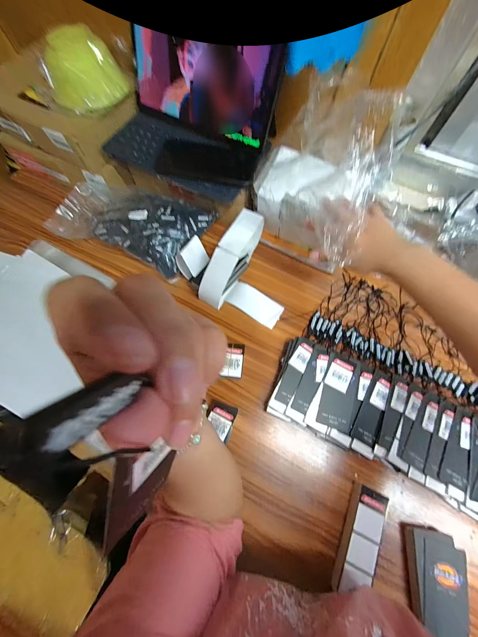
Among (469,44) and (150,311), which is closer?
(150,311)

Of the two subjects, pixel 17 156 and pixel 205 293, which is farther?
pixel 17 156

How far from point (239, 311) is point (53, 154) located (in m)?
0.504

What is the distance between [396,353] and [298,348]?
0.174 metres

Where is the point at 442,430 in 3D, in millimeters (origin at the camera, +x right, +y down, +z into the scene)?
(297, 164, 357)

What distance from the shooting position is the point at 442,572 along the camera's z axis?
11.75 inches

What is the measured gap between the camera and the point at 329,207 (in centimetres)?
36.9

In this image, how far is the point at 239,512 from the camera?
11.23 inches

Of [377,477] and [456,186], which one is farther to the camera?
[456,186]

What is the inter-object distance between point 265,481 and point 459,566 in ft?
0.820

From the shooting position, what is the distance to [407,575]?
0.311 m

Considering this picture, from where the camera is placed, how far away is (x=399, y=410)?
362 mm

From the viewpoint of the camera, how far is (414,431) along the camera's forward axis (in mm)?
356

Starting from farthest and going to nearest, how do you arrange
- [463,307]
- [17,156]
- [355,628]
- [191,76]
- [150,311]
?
[17,156] → [191,76] → [463,307] → [355,628] → [150,311]

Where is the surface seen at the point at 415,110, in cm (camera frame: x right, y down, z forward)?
(27.3, -32.3, 37.9)

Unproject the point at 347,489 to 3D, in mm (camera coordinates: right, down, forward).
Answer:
(153, 240, 344)

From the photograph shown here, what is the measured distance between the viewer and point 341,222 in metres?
0.366

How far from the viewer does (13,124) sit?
0.465 m

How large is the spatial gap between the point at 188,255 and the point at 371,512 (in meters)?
0.458

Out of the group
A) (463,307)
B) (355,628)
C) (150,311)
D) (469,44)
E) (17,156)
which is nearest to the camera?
(150,311)

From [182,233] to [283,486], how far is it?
1.439 ft

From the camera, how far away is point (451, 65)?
1.085 feet

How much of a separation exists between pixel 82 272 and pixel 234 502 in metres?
0.449
